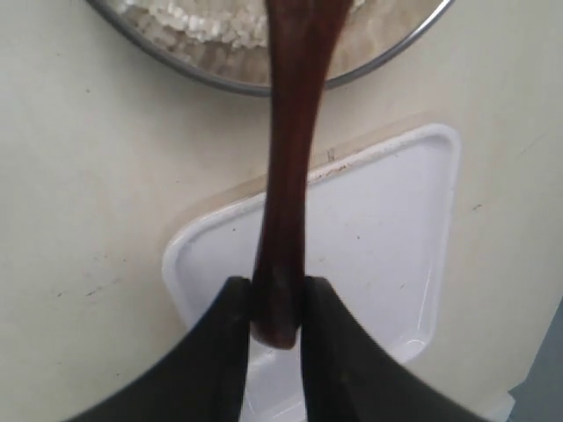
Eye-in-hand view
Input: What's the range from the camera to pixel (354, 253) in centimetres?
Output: Depth: 29.6 centimetres.
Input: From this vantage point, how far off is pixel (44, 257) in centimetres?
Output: Approximately 20.0 centimetres.
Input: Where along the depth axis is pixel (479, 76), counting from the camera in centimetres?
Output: Around 26.0 centimetres.
